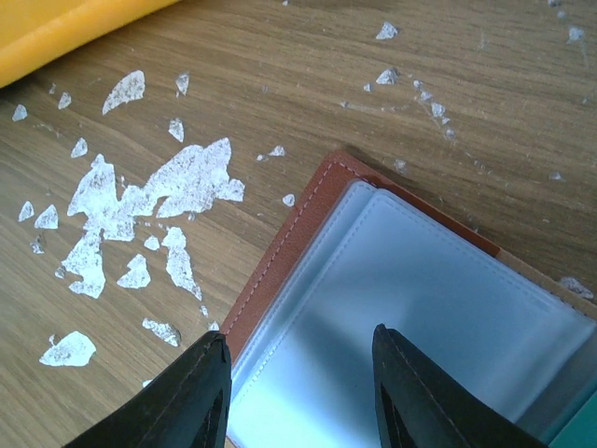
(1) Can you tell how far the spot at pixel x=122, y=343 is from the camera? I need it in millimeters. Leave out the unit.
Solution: 154
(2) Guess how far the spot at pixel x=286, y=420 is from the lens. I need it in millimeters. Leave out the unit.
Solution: 113
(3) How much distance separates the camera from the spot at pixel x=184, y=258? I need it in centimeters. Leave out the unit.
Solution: 14.4
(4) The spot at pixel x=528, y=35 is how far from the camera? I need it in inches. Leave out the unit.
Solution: 4.0
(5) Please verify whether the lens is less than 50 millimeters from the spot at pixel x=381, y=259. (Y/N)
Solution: N
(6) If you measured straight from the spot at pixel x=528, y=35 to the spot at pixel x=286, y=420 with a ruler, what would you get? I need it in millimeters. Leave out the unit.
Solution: 134
